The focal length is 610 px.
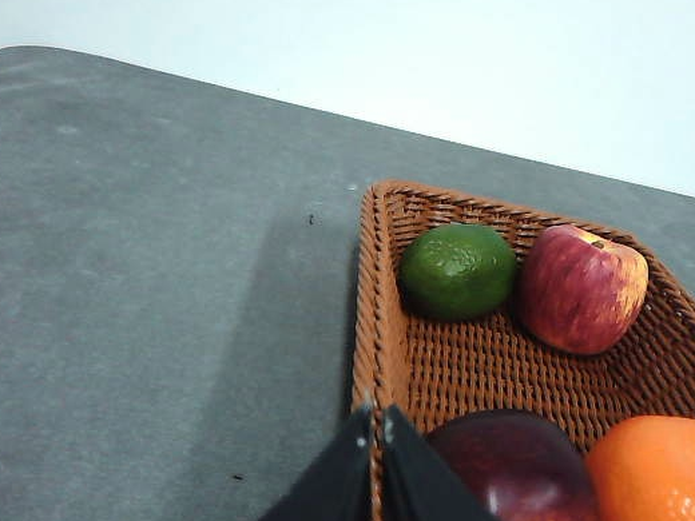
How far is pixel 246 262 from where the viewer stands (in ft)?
1.306

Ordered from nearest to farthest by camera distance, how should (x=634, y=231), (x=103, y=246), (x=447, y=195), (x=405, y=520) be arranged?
(x=405, y=520) → (x=103, y=246) → (x=447, y=195) → (x=634, y=231)

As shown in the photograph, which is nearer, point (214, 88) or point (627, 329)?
point (627, 329)

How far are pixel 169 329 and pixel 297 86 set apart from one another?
449mm

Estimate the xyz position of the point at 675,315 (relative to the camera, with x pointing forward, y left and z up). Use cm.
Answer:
(33.9, -18.8, -3.2)

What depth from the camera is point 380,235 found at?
0.326m

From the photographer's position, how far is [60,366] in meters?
0.289

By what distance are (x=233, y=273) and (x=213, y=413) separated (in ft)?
0.398

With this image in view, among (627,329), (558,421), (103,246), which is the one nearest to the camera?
(558,421)

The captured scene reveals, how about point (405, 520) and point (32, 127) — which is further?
point (32, 127)

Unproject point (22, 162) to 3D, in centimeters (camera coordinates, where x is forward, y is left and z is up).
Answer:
(45.1, 23.1, 7.0)

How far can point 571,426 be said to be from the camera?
12.03 inches

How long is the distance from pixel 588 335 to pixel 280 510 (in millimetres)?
287

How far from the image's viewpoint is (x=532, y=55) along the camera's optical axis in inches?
26.52

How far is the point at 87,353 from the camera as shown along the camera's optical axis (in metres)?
0.299

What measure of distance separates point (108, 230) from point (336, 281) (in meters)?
0.148

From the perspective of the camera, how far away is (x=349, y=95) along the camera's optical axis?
70.8cm

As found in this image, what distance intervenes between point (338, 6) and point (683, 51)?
382mm

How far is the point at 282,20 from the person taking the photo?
672mm

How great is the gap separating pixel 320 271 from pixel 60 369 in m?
0.170

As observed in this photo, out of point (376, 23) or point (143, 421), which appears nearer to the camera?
point (143, 421)

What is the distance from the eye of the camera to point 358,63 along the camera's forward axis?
0.690 meters

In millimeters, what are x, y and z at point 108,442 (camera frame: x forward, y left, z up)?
(257, 99, -76)
